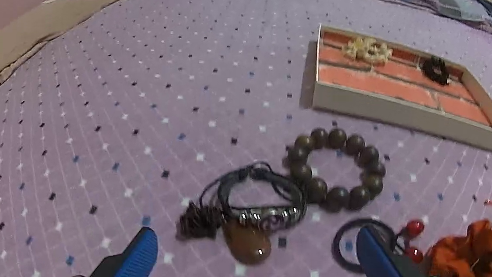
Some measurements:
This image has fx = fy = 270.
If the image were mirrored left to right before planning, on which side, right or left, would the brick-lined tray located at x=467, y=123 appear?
Left.
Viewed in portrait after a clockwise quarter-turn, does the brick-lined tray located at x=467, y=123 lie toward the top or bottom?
Bottom.
